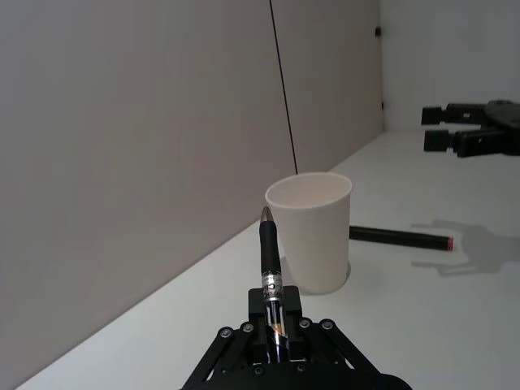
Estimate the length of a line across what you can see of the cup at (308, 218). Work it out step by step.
Physical size: about 13.1 cm
Opposite edges: (308, 172), (308, 293)
Size in the image = 293 - 172 = 121 px
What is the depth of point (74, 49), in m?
0.299
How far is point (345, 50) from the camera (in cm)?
66.7
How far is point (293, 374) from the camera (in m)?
0.111
